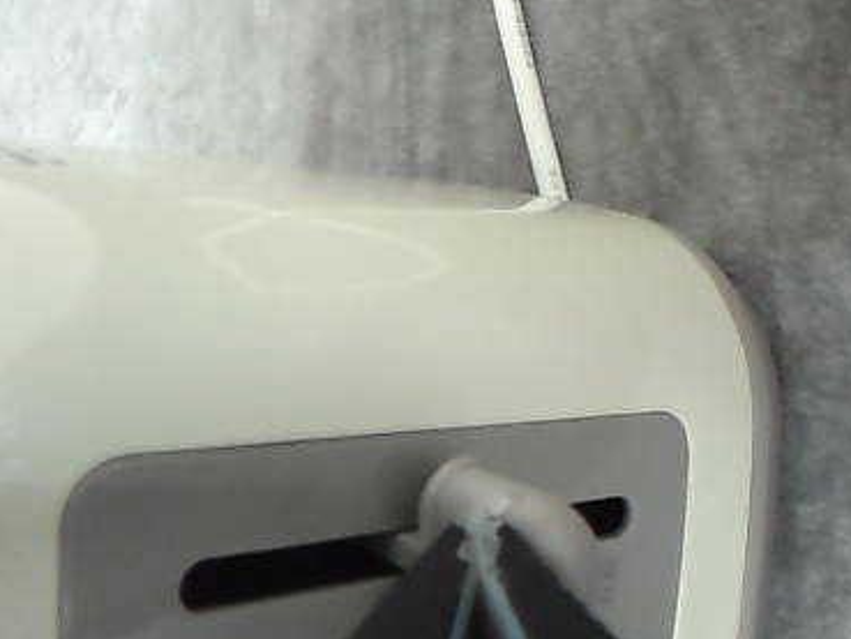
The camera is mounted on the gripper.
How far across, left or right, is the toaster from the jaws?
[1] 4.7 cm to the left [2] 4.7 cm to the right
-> 1
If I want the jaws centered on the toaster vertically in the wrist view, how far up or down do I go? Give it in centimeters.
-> 2.0 cm up
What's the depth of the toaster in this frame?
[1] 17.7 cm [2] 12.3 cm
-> 2
